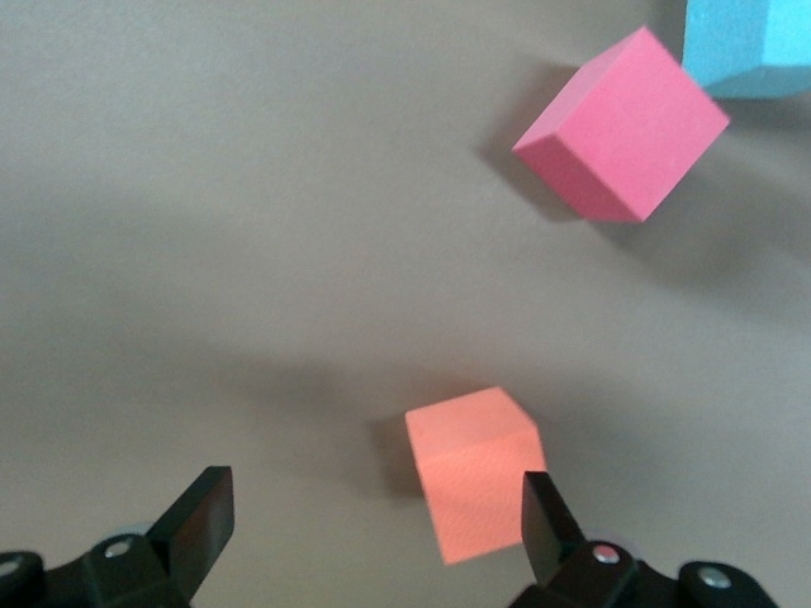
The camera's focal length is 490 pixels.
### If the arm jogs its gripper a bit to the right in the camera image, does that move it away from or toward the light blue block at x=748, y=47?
toward

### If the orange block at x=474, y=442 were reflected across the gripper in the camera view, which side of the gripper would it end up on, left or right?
left

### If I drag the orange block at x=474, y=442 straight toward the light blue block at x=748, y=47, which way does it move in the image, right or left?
right

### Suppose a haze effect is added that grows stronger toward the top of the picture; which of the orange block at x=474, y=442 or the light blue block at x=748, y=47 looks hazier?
the light blue block

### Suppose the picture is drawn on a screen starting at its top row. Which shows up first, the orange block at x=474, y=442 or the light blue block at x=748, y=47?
the light blue block

